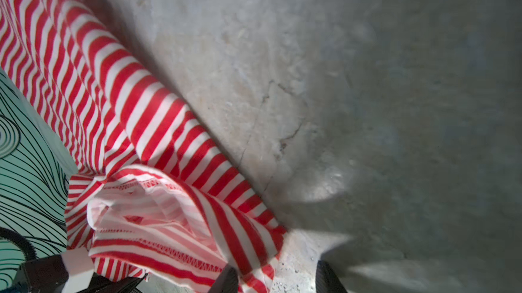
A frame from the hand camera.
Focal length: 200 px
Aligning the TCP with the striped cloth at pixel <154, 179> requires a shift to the left.
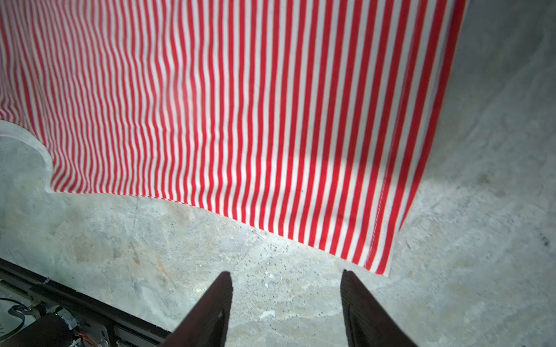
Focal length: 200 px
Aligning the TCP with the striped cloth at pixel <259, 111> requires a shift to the left.
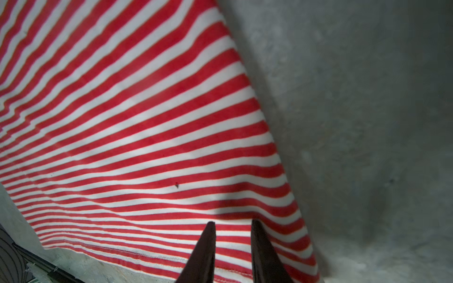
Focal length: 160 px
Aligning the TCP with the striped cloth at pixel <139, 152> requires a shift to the left.
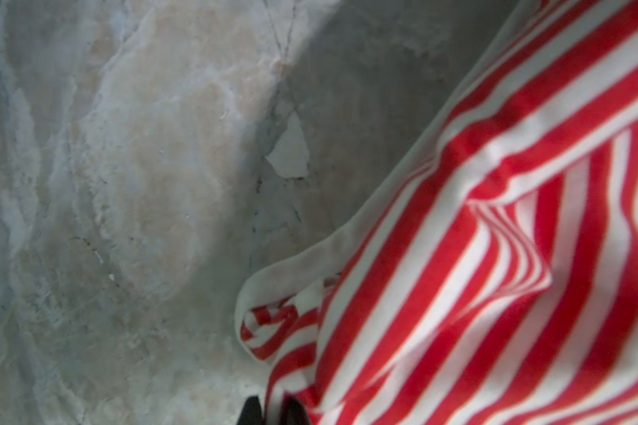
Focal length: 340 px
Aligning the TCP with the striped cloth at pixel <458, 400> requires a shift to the right.
